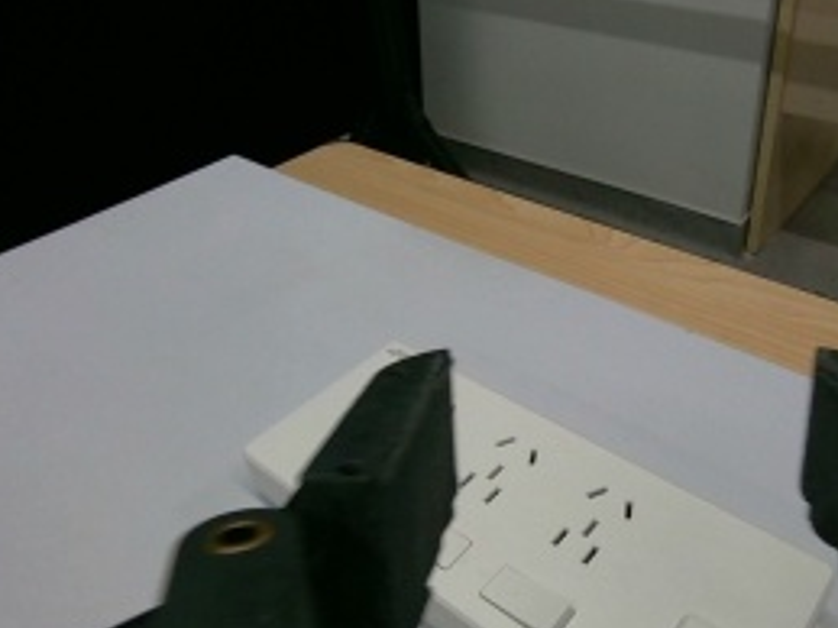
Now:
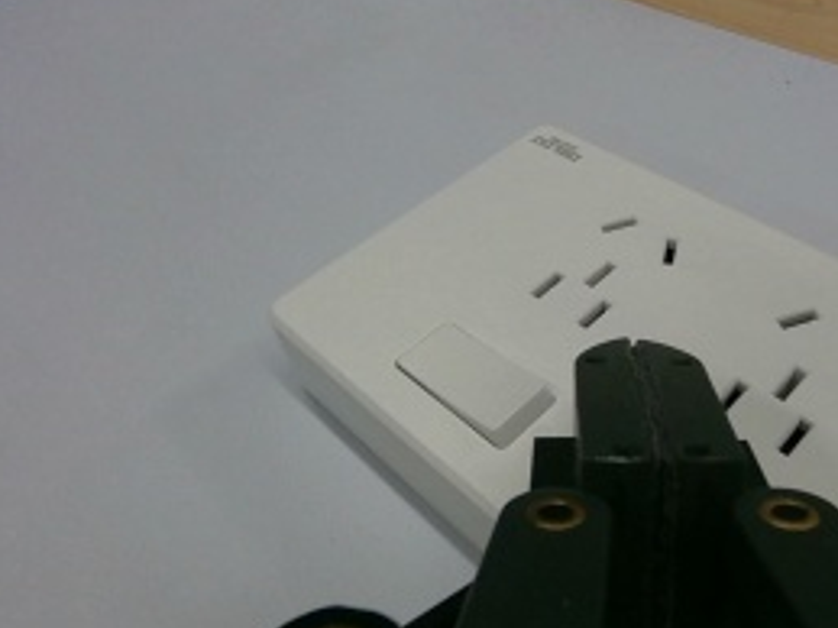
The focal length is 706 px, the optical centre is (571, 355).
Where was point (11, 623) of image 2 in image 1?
[106, 619]
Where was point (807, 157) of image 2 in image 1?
[552, 348]
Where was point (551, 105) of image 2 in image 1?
[410, 319]
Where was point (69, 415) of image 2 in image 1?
[123, 516]
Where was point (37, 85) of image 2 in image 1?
[70, 311]
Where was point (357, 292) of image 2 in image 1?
[291, 439]
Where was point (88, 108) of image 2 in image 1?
[109, 327]
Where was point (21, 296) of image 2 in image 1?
[82, 451]
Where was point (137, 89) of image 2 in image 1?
[141, 312]
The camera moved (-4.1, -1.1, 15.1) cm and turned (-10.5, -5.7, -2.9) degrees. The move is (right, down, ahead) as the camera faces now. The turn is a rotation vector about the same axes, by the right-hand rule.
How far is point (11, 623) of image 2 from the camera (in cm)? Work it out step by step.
In image 1: (106, 619)
Lens distortion: small
With the camera's turn undone = (106, 619) rotated by (10.5, 5.7, 2.9) degrees = (210, 450)
Shift in x = 210 - 11 = 199 px
Pixels from centre = 210 - 571 = -361 px
Depth = (focal length * move right - pixels from centre * move ahead) / shift = (706 * (-4.1) - (-361) * 15.1) / 199 = (-2894.6 - (-5451.1)) / 199 = 2556.5 / 199 = 12.8 cm
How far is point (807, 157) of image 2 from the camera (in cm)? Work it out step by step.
In image 1: (552, 348)
Lens distortion: small
With the camera's turn undone = (552, 348) rotated by (10.5, 5.7, 2.9) degrees = (627, 217)
Shift in x = 627 - 807 = -180 px
Pixels from centre = 627 - 571 = 56 px
Depth = (focal length * move right - pixels from centre * move ahead) / shift = (706 * (-4.1) - 56 * 15.1) / (-180) = (-2894.6 - 845.6) / (-180) = -3740.2 / (-180) = 20.8 cm
